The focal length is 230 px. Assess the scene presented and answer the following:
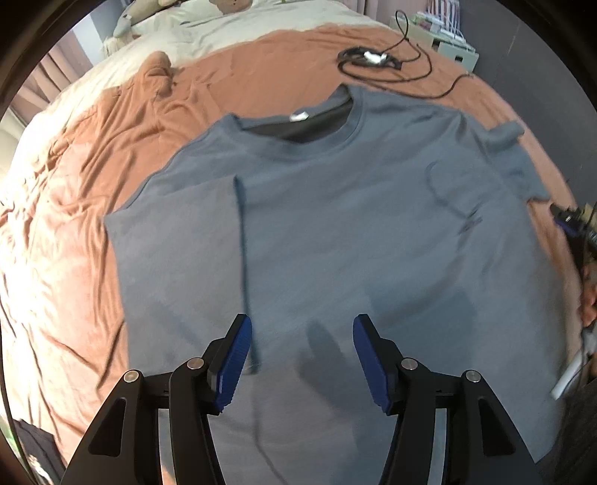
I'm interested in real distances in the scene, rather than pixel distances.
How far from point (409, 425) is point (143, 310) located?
25.4 cm

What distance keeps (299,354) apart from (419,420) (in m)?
0.150

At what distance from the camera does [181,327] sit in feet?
0.640

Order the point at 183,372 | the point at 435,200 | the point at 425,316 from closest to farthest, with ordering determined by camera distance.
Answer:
1. the point at 183,372
2. the point at 425,316
3. the point at 435,200

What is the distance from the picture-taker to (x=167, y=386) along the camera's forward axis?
0.063 m

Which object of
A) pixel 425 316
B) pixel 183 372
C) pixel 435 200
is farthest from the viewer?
pixel 435 200

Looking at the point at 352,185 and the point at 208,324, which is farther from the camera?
the point at 352,185

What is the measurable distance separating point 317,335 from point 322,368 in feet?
0.096

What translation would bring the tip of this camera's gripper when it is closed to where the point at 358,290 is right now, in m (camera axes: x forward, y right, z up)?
(0.064, 0.051, 0.007)

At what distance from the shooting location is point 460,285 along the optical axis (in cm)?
18.5

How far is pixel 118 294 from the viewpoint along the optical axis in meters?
0.212

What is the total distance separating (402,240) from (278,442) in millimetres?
224

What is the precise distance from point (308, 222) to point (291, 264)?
0.047 m

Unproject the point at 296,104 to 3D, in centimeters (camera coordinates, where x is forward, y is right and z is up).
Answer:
(26.9, -0.5, 21.6)

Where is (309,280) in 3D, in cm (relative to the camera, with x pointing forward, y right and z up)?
(20.6, 0.9, -1.9)

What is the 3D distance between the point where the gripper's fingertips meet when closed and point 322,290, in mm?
73

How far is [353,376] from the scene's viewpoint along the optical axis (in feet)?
0.579

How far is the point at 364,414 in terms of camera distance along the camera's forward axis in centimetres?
16.4

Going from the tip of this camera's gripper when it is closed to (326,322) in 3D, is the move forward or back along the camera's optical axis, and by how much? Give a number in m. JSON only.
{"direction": "forward", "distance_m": 0.061}

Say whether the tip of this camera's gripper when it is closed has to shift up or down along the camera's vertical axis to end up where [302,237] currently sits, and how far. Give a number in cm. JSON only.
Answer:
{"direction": "up", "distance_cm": 5.5}

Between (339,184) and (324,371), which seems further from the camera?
(339,184)

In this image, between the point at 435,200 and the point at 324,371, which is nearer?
the point at 324,371

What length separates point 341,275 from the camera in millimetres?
200

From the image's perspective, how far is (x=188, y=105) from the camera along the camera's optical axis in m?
0.250

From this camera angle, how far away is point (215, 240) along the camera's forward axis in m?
0.221

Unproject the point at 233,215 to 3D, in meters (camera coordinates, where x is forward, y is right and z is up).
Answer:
(0.225, -0.067, 0.045)

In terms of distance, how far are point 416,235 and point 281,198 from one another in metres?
0.145
